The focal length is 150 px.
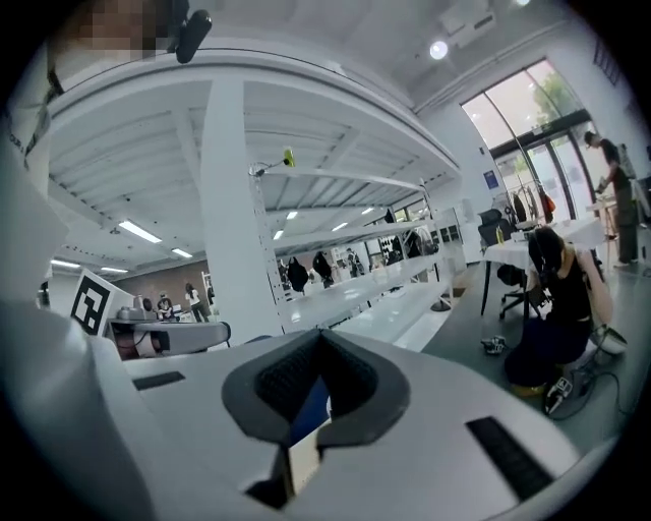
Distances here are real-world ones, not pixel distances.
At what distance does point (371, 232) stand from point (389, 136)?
1.507 m

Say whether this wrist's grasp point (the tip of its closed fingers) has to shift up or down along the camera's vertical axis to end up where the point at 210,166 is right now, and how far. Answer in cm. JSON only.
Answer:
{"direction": "up", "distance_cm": 43.7}

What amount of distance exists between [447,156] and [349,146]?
8.557ft

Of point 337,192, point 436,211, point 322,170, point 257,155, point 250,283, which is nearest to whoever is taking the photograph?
point 250,283

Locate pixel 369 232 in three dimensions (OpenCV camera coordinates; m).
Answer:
(0.308, -0.157, 1.017)

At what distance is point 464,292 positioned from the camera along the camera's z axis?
181.6 centimetres

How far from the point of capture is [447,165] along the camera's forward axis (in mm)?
2395

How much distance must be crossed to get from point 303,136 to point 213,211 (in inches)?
68.45

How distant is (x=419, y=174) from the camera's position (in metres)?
3.215

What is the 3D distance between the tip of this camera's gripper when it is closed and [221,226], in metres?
0.592

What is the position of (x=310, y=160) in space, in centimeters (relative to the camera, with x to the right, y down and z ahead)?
(-21.1, -145.6, 212.4)

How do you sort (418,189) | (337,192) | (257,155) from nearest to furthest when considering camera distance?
1. (337,192)
2. (418,189)
3. (257,155)

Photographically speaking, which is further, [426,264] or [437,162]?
[437,162]

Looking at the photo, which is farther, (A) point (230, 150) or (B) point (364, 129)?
(B) point (364, 129)

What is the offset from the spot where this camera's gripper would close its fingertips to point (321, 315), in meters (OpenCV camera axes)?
(-0.007, 0.259, 0.653)

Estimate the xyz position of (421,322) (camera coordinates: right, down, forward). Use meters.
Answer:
(1.384, 0.951, 1.876)

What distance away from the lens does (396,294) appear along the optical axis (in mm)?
1788

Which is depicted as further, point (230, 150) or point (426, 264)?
point (426, 264)

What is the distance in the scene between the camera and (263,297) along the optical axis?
557mm

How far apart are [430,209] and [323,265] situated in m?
1.448

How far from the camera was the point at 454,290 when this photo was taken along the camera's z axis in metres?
2.168

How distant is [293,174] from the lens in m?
0.816

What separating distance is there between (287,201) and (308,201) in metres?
0.209

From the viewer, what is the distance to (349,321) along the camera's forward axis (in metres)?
1.466

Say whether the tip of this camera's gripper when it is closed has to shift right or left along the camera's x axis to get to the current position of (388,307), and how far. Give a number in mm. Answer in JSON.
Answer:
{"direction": "right", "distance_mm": 670}

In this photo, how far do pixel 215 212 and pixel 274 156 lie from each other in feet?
5.880

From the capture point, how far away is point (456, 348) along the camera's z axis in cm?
91.0
